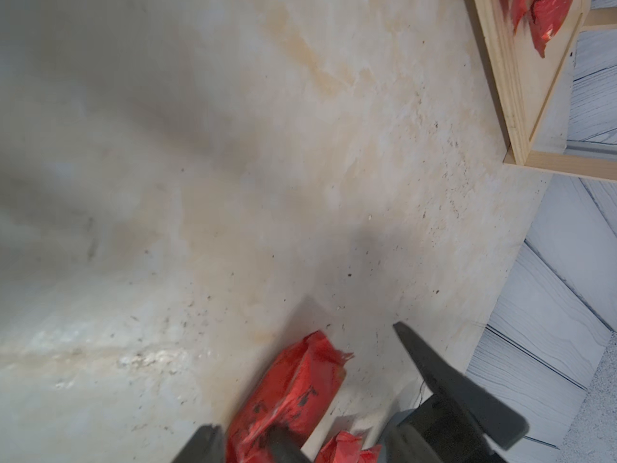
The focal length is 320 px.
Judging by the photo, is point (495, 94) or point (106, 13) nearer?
point (106, 13)

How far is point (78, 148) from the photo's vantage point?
0.092 metres

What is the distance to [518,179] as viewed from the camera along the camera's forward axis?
512 mm

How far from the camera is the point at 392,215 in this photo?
0.249 m

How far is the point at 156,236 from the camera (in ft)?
0.383

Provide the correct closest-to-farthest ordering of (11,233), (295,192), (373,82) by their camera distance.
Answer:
(11,233) → (295,192) → (373,82)

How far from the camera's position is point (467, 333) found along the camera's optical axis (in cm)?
60.1

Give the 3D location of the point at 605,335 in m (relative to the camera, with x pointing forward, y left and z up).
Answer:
(0.664, -0.602, -0.198)

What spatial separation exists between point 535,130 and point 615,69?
12.82 inches

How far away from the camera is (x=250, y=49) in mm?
125

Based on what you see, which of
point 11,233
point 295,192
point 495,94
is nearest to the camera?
point 11,233

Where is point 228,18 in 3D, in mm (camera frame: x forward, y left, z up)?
(116, 28, 69)

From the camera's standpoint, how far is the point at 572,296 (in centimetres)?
70.4

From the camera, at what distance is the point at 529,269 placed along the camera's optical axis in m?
0.750

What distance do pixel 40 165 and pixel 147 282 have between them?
4.9 centimetres

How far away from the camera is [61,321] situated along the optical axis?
10.0 cm

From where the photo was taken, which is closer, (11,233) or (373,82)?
(11,233)

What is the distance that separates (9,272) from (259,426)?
13.5 cm

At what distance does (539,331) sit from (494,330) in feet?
0.282

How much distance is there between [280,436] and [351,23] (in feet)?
0.672

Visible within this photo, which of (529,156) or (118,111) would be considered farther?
(529,156)

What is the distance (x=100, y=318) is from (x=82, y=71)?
0.074 metres

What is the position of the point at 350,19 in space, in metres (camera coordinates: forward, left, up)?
(0.159, -0.019, 0.093)
